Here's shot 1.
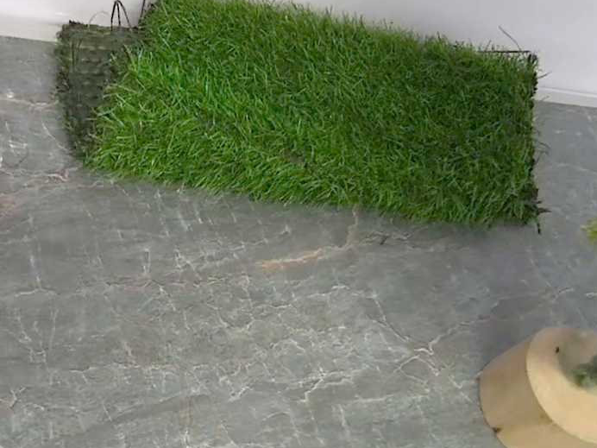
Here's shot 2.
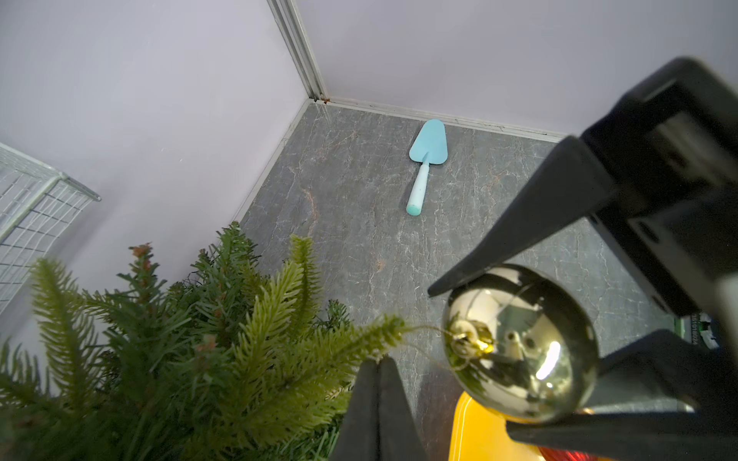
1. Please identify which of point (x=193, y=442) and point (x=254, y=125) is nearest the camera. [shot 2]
point (x=193, y=442)
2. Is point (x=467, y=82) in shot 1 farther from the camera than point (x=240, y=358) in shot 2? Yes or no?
Yes.
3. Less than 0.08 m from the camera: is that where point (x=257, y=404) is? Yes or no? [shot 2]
No.
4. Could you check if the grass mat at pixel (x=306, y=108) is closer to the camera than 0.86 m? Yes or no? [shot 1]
Yes.
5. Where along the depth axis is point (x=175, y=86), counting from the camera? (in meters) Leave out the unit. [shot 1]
0.412
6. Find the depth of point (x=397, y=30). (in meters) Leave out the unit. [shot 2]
0.470
